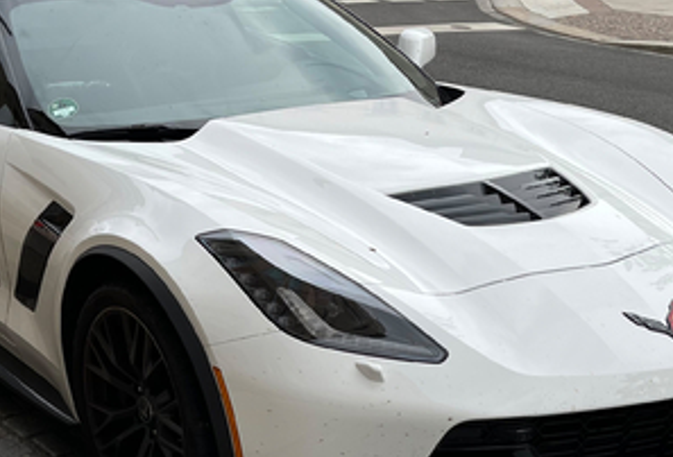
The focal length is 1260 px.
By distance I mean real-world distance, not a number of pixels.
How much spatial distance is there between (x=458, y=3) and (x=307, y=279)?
14.8m

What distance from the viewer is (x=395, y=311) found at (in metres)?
2.81

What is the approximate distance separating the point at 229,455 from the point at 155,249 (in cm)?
53

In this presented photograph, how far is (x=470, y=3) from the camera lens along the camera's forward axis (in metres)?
17.3

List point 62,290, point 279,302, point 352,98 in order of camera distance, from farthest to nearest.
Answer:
point 352,98 → point 62,290 → point 279,302

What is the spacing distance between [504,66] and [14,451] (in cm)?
848

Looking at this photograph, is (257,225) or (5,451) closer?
(257,225)

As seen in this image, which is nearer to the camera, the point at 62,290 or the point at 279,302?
the point at 279,302

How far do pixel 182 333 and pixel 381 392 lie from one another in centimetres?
51

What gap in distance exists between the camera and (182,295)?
9.64 feet

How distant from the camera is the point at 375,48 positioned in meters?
4.54

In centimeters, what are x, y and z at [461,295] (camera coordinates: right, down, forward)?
(29, 15, 288)

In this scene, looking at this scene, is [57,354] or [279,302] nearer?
[279,302]

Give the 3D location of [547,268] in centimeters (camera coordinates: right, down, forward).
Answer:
(50, 10, 302)

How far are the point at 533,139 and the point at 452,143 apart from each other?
33cm

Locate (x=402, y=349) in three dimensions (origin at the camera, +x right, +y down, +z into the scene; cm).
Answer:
(14, 27, 276)

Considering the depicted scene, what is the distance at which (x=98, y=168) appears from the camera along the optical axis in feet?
11.2

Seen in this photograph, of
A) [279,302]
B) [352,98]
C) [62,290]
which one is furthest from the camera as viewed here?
[352,98]

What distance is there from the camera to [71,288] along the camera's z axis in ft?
11.0

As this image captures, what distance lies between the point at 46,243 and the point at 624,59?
32.0ft

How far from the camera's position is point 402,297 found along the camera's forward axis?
9.32ft

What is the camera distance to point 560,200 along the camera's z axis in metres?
3.38

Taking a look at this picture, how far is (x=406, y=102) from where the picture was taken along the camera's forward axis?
163 inches
